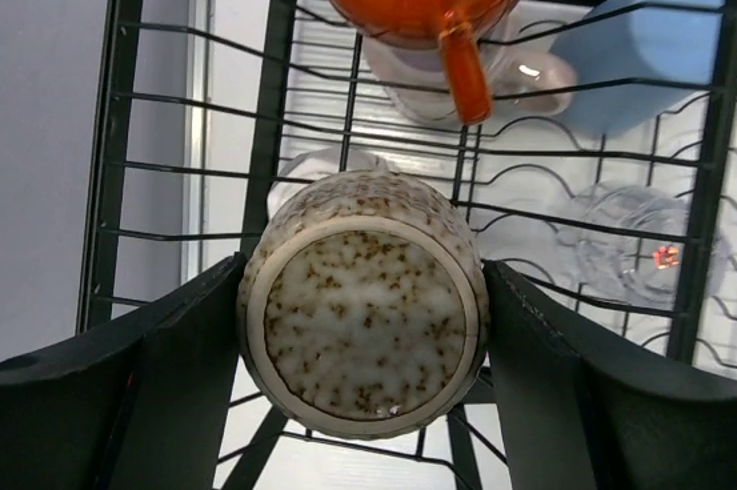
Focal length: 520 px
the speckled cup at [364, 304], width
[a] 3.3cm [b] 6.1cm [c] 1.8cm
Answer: [b] 6.1cm
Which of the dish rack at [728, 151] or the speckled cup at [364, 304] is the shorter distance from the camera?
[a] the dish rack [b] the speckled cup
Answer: [b] the speckled cup
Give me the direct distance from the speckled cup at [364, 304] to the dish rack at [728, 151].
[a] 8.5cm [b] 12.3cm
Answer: [b] 12.3cm
